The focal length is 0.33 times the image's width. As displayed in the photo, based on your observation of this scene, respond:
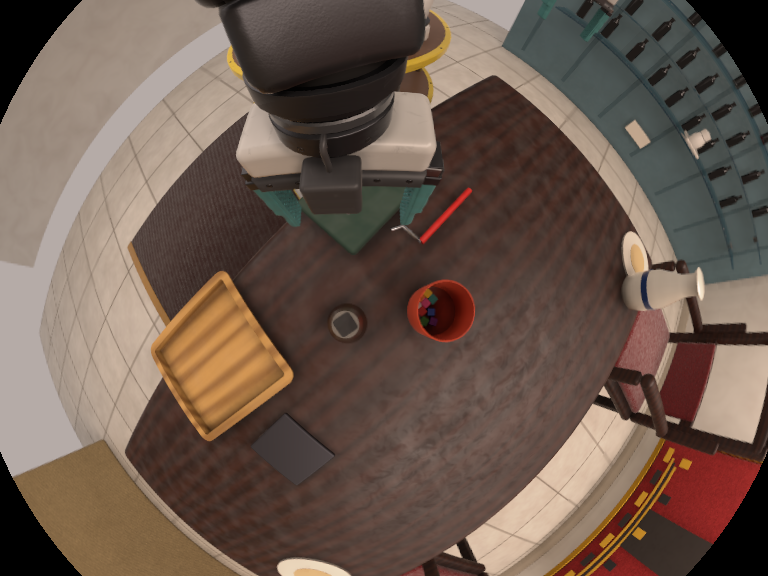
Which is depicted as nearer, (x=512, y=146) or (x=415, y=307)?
(x=415, y=307)

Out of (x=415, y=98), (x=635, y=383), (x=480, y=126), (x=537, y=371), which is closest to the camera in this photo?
(x=415, y=98)

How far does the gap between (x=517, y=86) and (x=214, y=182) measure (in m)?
2.471

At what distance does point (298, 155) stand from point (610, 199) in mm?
862

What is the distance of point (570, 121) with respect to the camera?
147.3 centimetres

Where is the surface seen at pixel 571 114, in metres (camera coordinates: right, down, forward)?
(1.762, -1.630, 1.489)

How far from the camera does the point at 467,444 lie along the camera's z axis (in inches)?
16.80

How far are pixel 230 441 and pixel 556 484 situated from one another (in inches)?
85.06

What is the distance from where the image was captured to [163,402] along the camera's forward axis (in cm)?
38.9

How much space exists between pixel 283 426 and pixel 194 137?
2022 millimetres

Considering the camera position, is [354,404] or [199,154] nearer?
[354,404]

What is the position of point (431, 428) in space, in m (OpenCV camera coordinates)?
(0.091, 0.270, 0.426)

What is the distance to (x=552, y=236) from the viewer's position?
18.92 inches

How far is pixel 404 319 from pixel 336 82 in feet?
1.317

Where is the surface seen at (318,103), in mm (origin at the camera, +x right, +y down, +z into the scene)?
(-22, -63, 68)

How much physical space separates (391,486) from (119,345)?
2.070 m

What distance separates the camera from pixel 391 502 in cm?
40.4

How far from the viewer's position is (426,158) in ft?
0.402

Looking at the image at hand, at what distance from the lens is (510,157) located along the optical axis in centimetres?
49.3

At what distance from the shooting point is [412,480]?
0.413m

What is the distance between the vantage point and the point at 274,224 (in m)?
1.209

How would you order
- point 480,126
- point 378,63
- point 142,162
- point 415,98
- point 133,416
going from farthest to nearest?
point 142,162
point 133,416
point 480,126
point 415,98
point 378,63

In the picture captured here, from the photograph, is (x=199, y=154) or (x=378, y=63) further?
(x=199, y=154)
